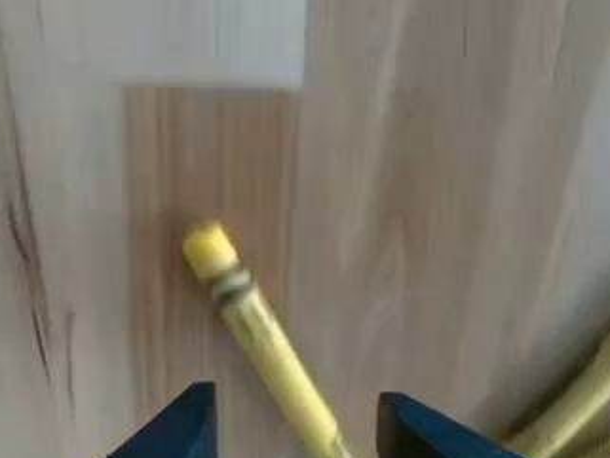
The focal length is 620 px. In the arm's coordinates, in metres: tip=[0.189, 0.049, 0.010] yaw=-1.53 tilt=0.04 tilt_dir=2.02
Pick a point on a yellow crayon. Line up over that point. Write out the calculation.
Yellow crayon: pixel (274, 363)
Going straight down, the gripper lands at: (311, 362)
Error right in the image: about -0.008 m
Error up in the image: about 0.001 m
Image right, in the arm's axes = (cos(yaw), sin(yaw)) = (cos(-1.53), sin(-1.53)) = (0.041, -0.999)
Image up, in the arm's axes = (-sin(yaw), cos(yaw)) = (0.999, 0.041)
Move = error right * image right + error up * image up = -0.008 * (0.041, -0.999) + 0.001 * (0.999, 0.041) = (0.001, 0.008) m
New position = tip + move = (0.189, 0.049) + (0.001, 0.008) = (0.190, 0.057) m
Length of the move = sqrt(0.001^2 + 0.008^2) = 0.008 m
Lined up to begin with (within 0.02 m)? 0.008 < 0.02, so yes
